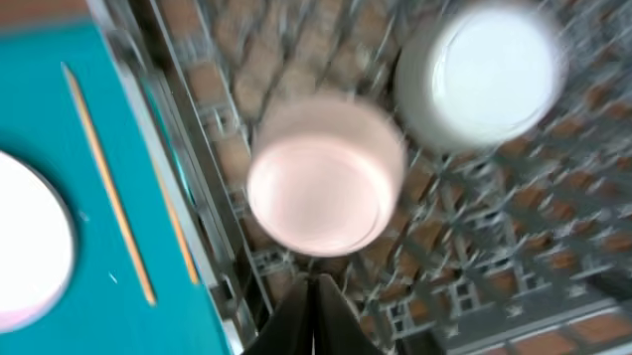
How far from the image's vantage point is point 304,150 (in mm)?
196

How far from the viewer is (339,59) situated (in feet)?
0.98

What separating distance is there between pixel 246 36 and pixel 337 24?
8.4 centimetres

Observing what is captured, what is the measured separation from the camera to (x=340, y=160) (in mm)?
198

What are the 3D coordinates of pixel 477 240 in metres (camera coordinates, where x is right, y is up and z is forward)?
(0.166, -0.065, 0.334)

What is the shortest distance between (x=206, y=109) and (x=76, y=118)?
5.01 inches

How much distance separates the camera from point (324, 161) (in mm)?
198

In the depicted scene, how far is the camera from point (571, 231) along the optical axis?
33.3 cm

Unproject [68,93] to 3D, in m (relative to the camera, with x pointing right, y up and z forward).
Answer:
(-0.234, 0.079, 0.298)

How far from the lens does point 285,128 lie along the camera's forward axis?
0.667 feet

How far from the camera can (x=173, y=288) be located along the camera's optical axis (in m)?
0.33

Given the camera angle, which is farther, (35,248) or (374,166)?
(35,248)

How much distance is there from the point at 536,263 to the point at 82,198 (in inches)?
18.29

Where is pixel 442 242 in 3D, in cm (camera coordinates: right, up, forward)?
(13.0, -6.7, 33.4)

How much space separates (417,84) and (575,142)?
209 millimetres

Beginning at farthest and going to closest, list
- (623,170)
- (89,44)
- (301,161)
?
(623,170) > (89,44) > (301,161)

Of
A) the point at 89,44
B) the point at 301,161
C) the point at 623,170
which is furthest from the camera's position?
the point at 623,170

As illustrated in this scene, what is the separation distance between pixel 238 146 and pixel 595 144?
1.167 ft

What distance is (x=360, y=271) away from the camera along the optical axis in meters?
0.34

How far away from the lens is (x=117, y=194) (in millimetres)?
315

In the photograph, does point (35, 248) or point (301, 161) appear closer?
point (301, 161)

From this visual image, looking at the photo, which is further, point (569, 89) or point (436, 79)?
point (569, 89)

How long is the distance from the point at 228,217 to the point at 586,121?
362mm
